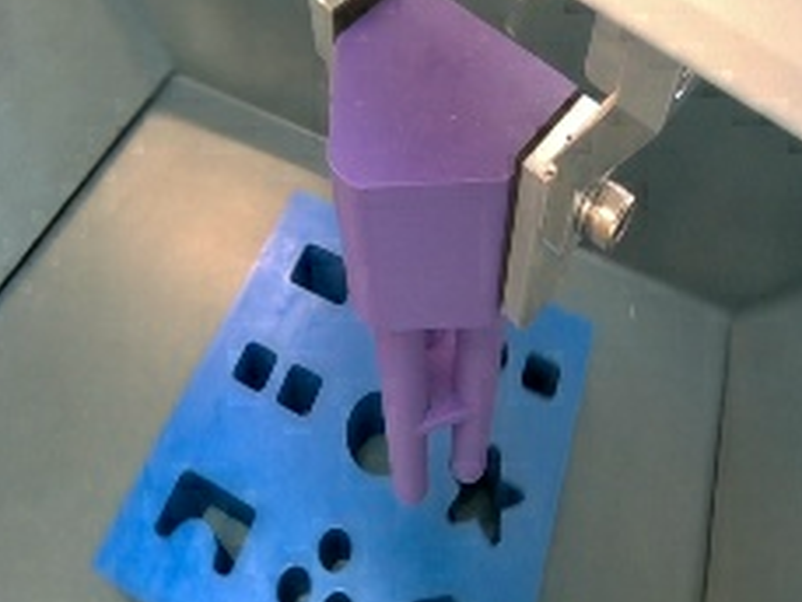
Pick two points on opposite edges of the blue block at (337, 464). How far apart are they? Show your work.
Physical size ~ 22.3 cm
Edge pixels: (190, 387), (540, 571)
Apparent size = sqrt((540 - 190)**2 + (571 - 387)**2) = 395 px
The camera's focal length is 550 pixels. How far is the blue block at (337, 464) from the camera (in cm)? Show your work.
Distance = focal length * physical size / apparent size = 550 * 22.3 / 395 = 31.1 cm
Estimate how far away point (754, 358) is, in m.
0.385
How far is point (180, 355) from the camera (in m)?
0.402
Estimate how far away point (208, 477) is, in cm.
31.4
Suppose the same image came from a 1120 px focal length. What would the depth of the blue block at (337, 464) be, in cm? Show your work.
Distance = focal length * physical size / apparent size = 1120 * 22.3 / 395 = 63.2 cm
